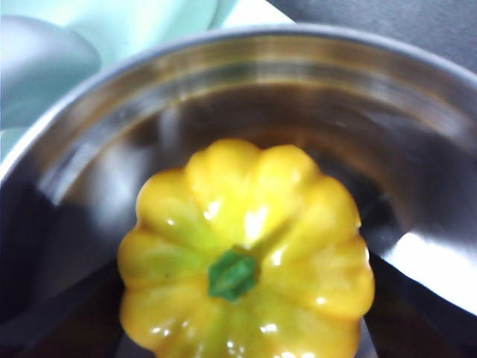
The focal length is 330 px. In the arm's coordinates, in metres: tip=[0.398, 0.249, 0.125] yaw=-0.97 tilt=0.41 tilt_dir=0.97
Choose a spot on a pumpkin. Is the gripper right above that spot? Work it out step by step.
Pumpkin: pixel (246, 261)
Going straight down, the gripper lands at: (247, 258)
Gap right in the image ≈ 0.005 m
Gap up in the image ≈ 0.010 m
Image right, in the arm's axes = (cos(yaw), sin(yaw)) = (cos(-0.97), sin(-0.97)) = (0.565, -0.825)
Image up, in the arm's axes = (-sin(yaw), cos(yaw)) = (0.825, 0.565)
Move = gap right × image right + gap up × image up = 0.005 × (0.565, -0.825) + 0.010 × (0.825, 0.565) = (0.011, 0.002) m
Target = tip + move = (0.398, 0.249) + (0.011, 0.002) = (0.409, 0.251) m
Length of the move = √(0.011² + 0.002²) = 0.011 m
Lined up (within 0.02 m)? 0.011 < 0.02, so yes
